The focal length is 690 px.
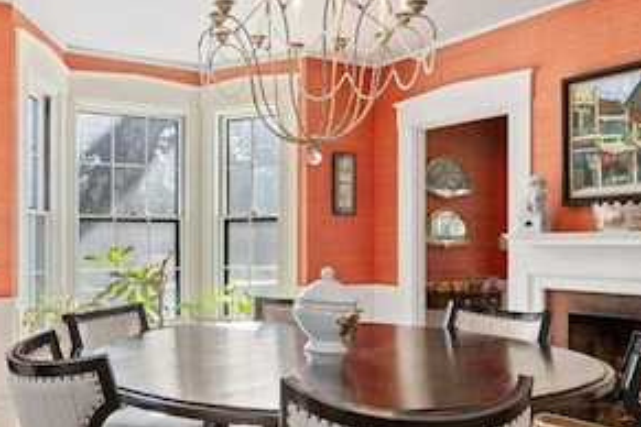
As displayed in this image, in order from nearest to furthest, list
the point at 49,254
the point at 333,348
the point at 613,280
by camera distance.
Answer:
the point at 333,348 → the point at 613,280 → the point at 49,254

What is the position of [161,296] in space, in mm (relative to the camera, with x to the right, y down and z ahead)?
(-1119, 582, 4711)

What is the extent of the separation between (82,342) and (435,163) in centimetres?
414

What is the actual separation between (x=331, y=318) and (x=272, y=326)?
0.83 meters

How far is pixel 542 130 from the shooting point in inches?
173

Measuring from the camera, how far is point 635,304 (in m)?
3.85

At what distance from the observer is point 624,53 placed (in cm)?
399

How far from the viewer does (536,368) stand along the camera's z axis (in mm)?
2169

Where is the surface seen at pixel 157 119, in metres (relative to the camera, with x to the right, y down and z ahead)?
(-1.29, -0.73, 5.33)

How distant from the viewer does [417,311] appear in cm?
516

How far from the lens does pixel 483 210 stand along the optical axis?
6.63 m

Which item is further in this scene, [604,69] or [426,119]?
[426,119]

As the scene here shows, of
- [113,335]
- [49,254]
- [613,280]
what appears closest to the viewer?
[113,335]

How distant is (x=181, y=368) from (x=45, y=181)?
10.1ft

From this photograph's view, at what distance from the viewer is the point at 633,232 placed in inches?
147

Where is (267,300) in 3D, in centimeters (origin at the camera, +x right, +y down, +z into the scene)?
(-29, 47, 367)

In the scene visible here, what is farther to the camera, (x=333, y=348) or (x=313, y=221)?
(x=313, y=221)

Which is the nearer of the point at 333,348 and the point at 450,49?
the point at 333,348

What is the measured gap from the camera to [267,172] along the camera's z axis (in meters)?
5.34

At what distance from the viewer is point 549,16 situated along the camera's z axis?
4.38m

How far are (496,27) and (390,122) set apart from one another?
1.06 m

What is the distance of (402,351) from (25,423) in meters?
1.30

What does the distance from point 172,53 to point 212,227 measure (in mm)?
1347
